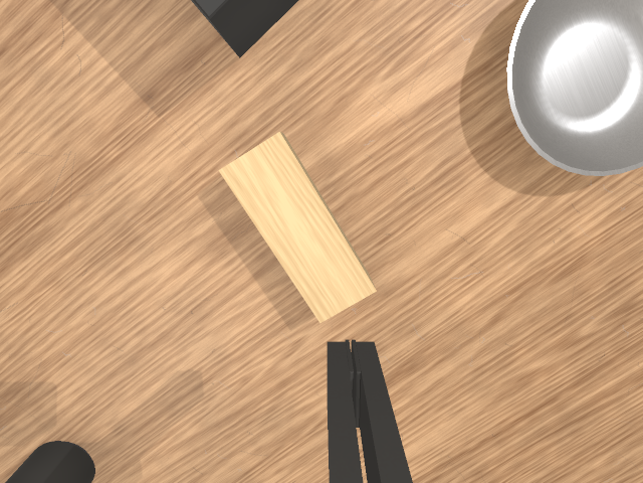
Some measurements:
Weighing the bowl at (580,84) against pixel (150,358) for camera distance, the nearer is the bowl at (580,84).
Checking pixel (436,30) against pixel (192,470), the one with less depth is pixel (436,30).
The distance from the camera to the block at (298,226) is 23.7cm.
